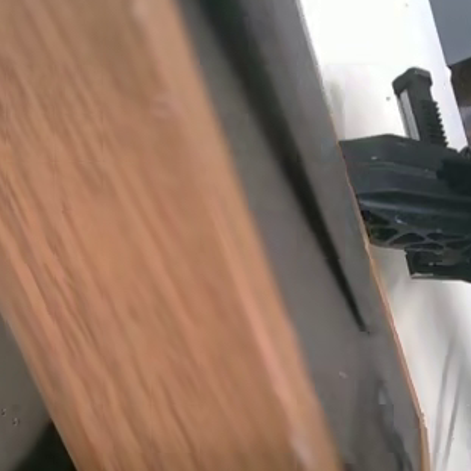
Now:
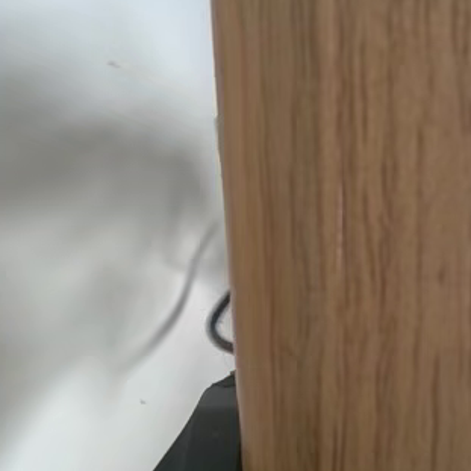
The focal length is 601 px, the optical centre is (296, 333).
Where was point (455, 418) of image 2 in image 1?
moved
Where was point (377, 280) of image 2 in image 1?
moved
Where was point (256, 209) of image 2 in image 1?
moved
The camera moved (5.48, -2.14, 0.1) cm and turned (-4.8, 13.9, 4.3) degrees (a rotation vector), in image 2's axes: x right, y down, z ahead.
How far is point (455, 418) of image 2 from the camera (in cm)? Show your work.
Match in image 1: it moved, so can't triangulate
Estimated depth ≈ 5.9 cm
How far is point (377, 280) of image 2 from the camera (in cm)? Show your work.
Match in image 1: it moved, so can't triangulate
Estimated depth ≈ 5.7 cm
